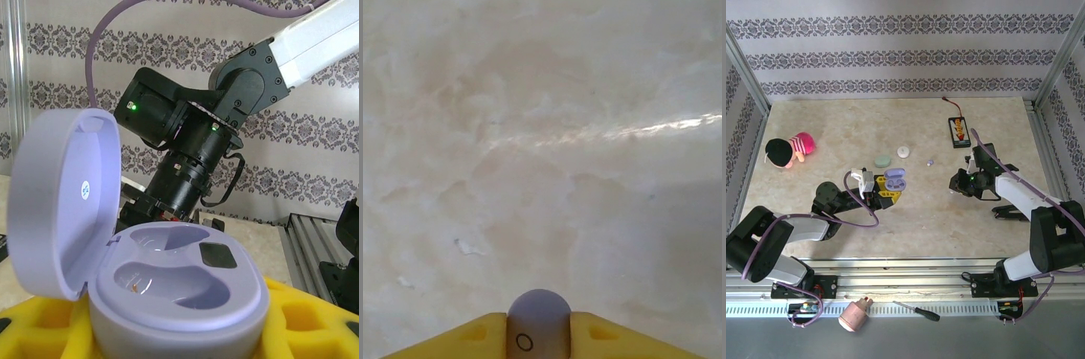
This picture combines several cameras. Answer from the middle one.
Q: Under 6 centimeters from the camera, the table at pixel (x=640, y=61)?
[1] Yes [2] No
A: 2
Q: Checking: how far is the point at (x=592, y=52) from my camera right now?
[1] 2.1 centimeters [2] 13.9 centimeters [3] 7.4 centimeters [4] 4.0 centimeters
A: 2
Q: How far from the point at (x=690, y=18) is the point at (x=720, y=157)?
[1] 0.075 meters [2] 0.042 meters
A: 2
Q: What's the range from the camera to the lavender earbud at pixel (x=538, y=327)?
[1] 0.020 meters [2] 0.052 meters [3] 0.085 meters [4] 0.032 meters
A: 3
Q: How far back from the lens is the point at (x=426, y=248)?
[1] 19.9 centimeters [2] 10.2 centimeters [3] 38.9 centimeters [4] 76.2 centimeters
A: 1
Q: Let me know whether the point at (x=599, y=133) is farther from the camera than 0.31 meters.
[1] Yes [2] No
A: 2
